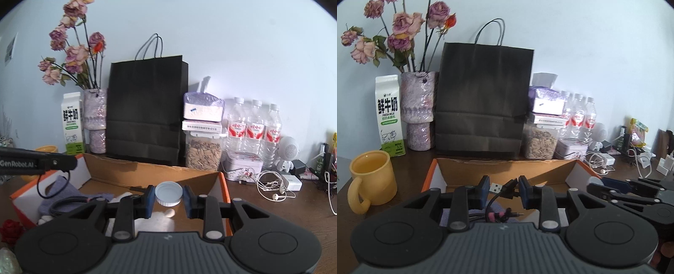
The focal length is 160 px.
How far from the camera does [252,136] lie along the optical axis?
0.43 m

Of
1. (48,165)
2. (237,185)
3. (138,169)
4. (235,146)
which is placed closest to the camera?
(48,165)

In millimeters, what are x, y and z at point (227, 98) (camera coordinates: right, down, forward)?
(189, -172, 462)

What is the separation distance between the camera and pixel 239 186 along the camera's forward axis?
37.5cm

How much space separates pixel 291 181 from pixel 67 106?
0.75 metres

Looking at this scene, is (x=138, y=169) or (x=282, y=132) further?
(x=282, y=132)

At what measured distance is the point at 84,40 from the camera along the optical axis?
1.675 ft

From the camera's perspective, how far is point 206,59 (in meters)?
0.44

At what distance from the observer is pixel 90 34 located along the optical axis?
49.5 cm

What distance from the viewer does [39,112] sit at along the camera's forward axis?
29.85 inches

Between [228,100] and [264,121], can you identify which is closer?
[264,121]

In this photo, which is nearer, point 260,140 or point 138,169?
point 138,169

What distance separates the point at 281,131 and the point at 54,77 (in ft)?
2.66

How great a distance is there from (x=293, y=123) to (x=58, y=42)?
35.48 inches

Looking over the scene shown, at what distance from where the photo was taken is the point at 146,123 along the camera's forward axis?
45.7 cm

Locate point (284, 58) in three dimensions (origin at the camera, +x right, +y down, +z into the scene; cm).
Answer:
(40.1, -32.4, 35.5)

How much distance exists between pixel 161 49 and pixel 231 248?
576 millimetres

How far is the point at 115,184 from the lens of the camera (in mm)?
352

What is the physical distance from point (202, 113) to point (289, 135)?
34.7 centimetres

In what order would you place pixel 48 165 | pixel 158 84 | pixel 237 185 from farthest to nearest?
pixel 158 84 → pixel 237 185 → pixel 48 165

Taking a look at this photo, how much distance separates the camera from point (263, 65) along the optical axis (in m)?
0.39

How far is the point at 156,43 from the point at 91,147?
46.0 centimetres

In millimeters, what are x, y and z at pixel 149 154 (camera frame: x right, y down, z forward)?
(-60, 7, 478)
